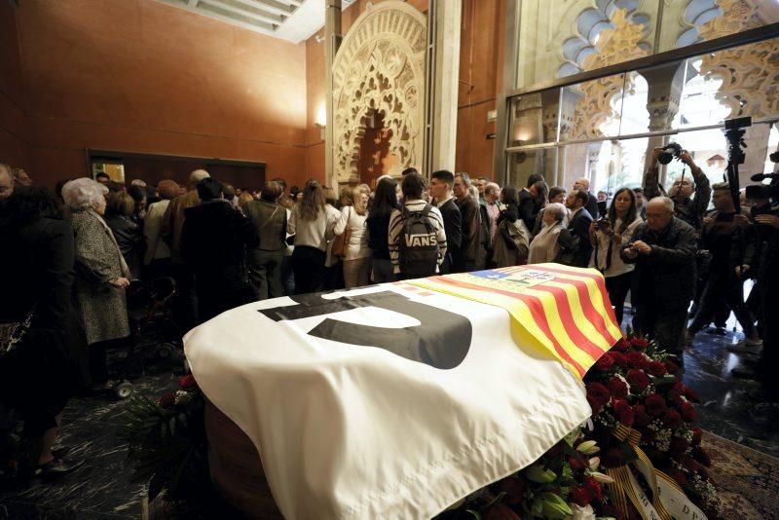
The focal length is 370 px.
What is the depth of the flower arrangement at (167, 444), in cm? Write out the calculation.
Edges: (184, 374), (193, 500)
True size ~ 36.6 cm
Size in the image = sqrt((193 - 184)**2 + (500 - 374)**2) = 126 px
Distance from the camera = focal length * true size / size in the image = 370 * 36.6 / 126 = 107.5 cm
